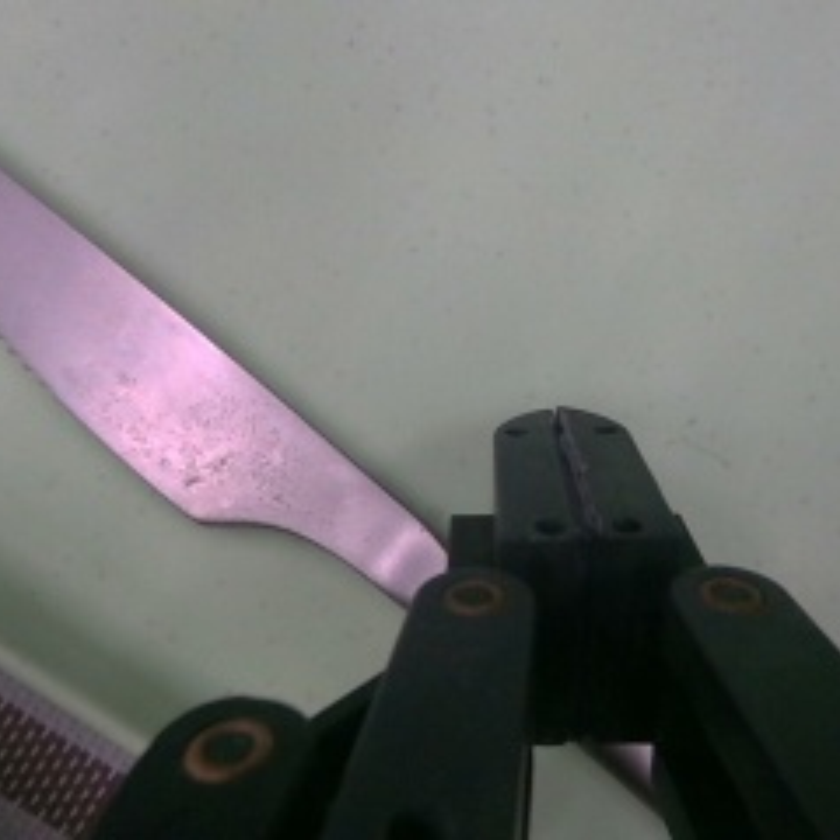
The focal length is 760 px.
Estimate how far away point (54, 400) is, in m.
0.112
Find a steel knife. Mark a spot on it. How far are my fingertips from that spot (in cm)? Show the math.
Where the fingertips would meet: pixel (558, 470), depth ≈ 11.4 cm
Steel knife: pixel (103, 348), depth ≈ 11.3 cm
Ahead = object depth - fingertip depth = 11.3 - 11.4 = -0.1 cm
Right of the fingertips ≈ -6.8 cm
Down from the fingertips ≈ -1.8 cm
Straight-line distance = √(ahead² + right² + down²) = √((-0.1)² + (-6.8)² + (-1.8)²) = 7.0 cm
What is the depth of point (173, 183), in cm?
11.5
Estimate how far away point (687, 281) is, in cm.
11.7
